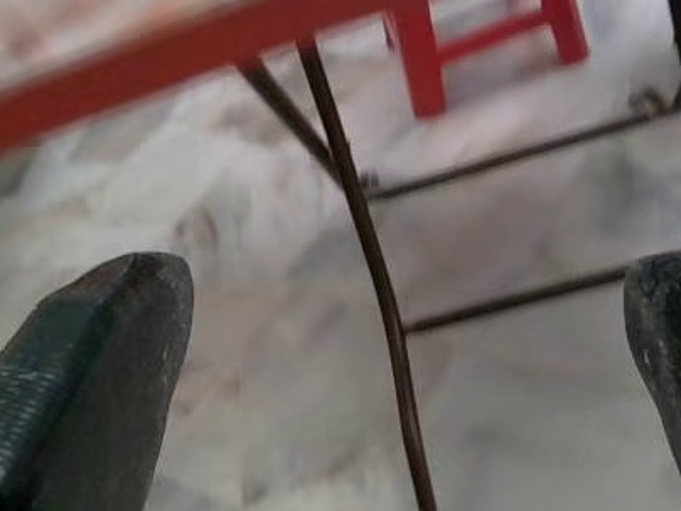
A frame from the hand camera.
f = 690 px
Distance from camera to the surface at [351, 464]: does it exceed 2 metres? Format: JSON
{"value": false}

